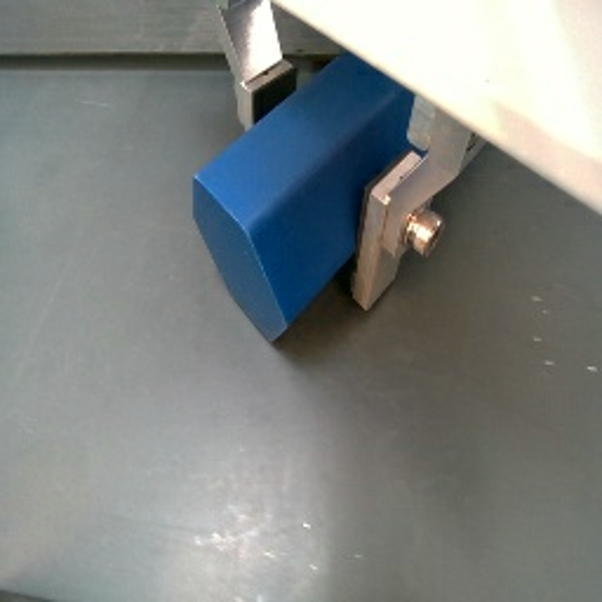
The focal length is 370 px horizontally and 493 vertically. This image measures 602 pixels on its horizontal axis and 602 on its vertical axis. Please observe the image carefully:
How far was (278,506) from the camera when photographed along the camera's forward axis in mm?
112

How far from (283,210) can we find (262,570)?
79 mm

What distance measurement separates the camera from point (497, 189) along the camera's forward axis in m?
0.16

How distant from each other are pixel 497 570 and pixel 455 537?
12mm

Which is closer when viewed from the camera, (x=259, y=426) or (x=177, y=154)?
(x=259, y=426)

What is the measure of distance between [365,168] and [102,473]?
11.9 centimetres

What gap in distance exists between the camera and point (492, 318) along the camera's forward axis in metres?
0.13

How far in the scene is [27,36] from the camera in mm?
232

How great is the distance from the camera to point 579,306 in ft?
0.44

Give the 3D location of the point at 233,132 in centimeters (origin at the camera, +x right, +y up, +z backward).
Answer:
(-3.2, 6.8, -19.4)

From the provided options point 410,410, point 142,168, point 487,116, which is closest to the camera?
point 487,116

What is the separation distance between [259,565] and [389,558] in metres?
0.04

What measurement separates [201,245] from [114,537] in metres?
0.09

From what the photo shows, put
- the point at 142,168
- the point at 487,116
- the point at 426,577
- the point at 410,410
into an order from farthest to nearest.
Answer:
the point at 142,168, the point at 410,410, the point at 426,577, the point at 487,116

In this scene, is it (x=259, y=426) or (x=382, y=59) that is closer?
(x=382, y=59)

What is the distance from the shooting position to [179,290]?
15.1 cm

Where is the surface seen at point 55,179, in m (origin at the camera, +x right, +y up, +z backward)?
(-0.124, 0.048, -0.189)

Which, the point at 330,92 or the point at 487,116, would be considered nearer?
the point at 487,116

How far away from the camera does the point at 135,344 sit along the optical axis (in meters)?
0.14

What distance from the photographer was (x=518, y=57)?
0.06 metres

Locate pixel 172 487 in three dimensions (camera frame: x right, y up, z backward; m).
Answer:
(-0.039, -0.044, -0.117)

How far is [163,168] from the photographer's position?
0.611ft

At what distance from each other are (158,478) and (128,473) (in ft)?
0.04
